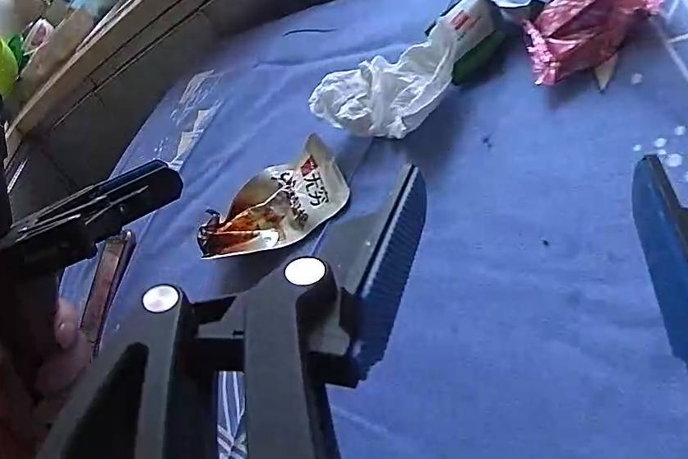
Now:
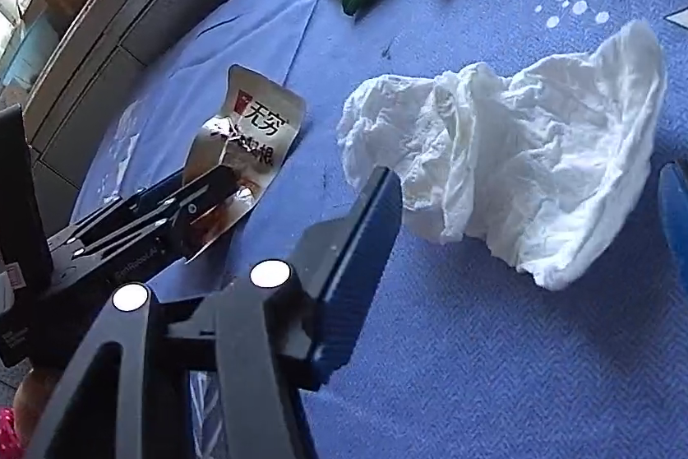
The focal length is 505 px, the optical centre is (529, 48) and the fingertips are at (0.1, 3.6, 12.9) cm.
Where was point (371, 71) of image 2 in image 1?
[469, 151]
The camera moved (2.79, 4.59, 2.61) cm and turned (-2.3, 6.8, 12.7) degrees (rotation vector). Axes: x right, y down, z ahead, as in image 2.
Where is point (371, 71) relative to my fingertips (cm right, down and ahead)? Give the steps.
Same point in image 1: (469, 151)
Lens distortion: small
With the camera's turn undone = (469, 151) rotated by (2.3, -6.8, -12.7) degrees = (431, 149)
Shift in y = 149 − 71 = 78 px
Pixels from centre = 149 − 48 = 101 px
Depth = (focal length × move down − pixels from centre × move ahead) ÷ shift = (505 × 4.59 − 101 × 2.61) ÷ 78 = (2317.95 − 263.61) ÷ 78 = 2054.34 ÷ 78 = 26.3 cm
Right of the camera ≈ -8.6 cm
Down from the camera ≈ 1.3 cm
Offset = (right, down, depth) − fingertips = (-8.6, 1.3, 26.3) − (0.1, 3.6, 12.9) = (-8.7, -2.3, 13.4) cm
If I closed now, would that point be between the fingertips? no
